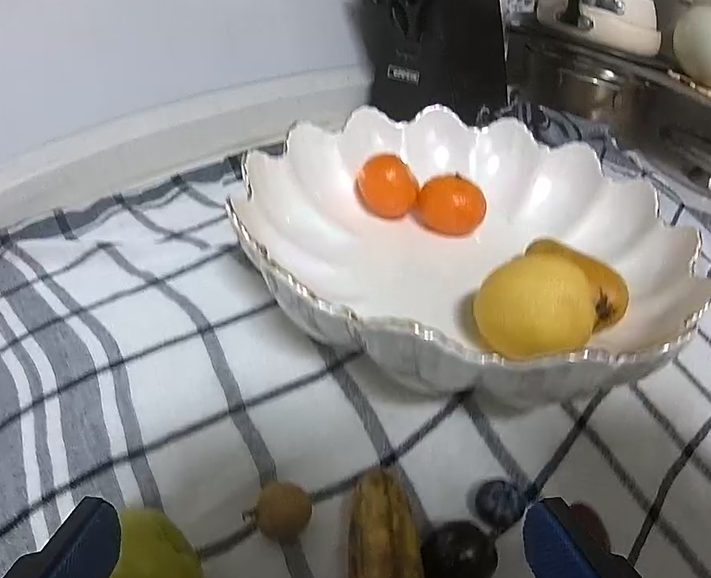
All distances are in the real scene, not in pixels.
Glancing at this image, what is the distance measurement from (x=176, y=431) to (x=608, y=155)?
0.539 meters

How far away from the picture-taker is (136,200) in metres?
0.385

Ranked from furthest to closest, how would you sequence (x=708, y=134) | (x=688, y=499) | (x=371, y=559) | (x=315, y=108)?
(x=708, y=134) → (x=315, y=108) → (x=688, y=499) → (x=371, y=559)

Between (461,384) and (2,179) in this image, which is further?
(2,179)

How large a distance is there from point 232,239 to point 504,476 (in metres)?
0.238

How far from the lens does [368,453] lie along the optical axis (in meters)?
0.211

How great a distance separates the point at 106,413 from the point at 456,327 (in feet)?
0.630

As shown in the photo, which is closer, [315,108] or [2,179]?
[2,179]

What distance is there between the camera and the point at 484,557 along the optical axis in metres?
0.156

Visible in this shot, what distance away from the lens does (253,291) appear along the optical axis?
11.76 inches

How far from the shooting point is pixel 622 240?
31.6cm

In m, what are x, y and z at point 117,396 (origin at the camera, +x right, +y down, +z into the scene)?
(-0.122, 0.053, 0.228)

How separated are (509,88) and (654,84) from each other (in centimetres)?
21.5

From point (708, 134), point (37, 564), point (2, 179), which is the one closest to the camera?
point (37, 564)

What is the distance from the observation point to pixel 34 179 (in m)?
0.357

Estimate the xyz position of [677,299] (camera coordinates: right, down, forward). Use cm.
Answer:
(18.4, -0.1, 23.9)

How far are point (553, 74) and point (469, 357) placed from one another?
536 mm

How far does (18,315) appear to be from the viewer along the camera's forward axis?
0.902ft

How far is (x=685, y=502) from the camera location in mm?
189

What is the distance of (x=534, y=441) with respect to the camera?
0.718ft

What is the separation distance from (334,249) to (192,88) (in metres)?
0.253

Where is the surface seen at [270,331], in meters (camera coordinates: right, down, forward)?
(-0.047, 0.023, 0.270)
